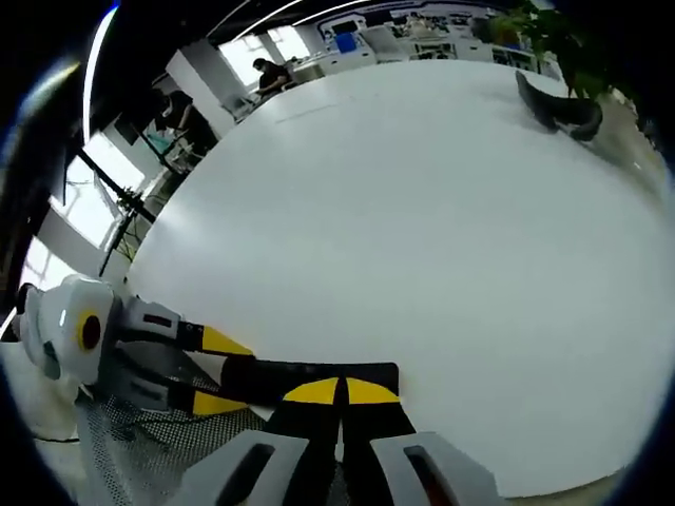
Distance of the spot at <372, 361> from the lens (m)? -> 0.141 m
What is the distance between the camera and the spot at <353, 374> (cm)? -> 12.5 cm
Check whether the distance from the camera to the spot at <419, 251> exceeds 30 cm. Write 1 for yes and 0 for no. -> 0
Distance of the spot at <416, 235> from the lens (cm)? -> 17.6 cm
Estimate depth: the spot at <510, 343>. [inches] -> 4.3 in
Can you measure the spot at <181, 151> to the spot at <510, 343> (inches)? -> 93.7 in
